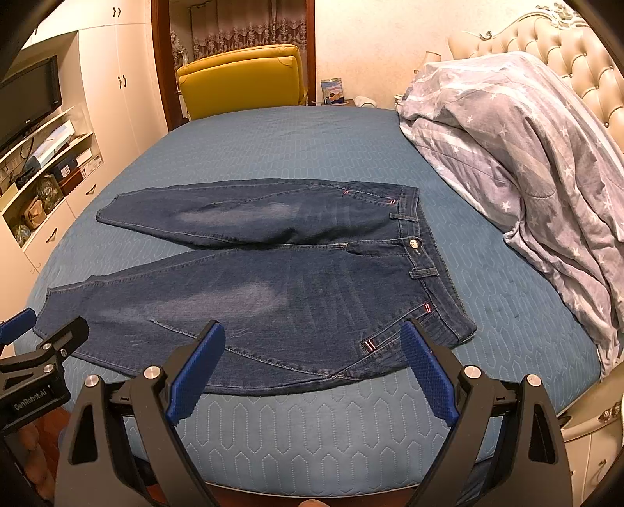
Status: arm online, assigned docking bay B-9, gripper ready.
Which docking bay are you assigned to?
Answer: I am assigned to docking bay B-9.
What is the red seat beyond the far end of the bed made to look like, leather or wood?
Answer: It's yellow, and looks like leather
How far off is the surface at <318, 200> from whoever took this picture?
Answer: Close to 48.4 centimetres.
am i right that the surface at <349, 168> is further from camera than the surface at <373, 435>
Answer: yes
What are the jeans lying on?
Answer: The bed
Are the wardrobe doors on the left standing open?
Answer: No, the wardrobe doors are closed.
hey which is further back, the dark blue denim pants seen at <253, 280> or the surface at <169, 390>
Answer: The dark blue denim pants seen at <253, 280> is further.
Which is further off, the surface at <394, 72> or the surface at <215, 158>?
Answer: The surface at <394, 72>, I'd say.
